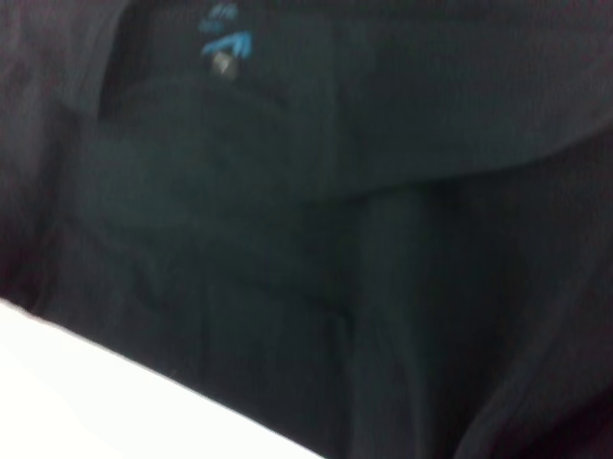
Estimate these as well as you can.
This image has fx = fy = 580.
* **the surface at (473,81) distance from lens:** 25.8 centimeters
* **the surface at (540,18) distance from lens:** 24.9 centimeters
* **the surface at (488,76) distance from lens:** 25.5 centimeters
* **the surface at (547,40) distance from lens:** 24.6 centimeters
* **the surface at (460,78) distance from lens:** 26.1 centimeters
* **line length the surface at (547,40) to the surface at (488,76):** 2.7 centimeters
